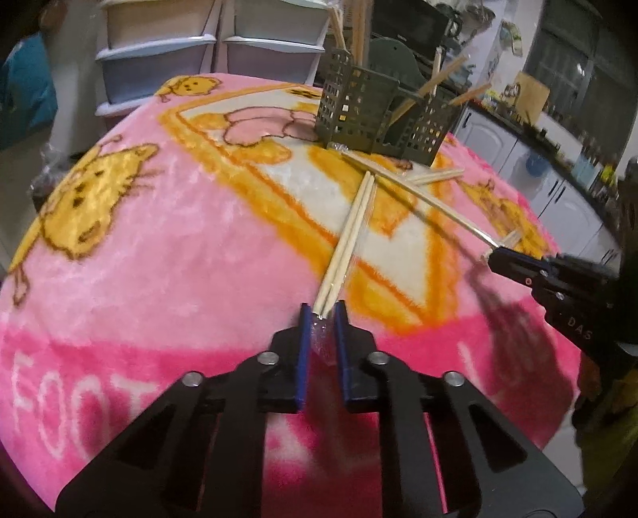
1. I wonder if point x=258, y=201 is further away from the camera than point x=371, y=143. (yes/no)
no
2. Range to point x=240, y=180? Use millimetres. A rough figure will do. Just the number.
187
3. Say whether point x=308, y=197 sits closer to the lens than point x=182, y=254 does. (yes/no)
no
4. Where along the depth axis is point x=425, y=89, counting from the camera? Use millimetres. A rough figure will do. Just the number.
232
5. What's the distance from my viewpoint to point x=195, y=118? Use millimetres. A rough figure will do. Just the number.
265
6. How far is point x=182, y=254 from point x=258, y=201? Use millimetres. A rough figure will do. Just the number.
71
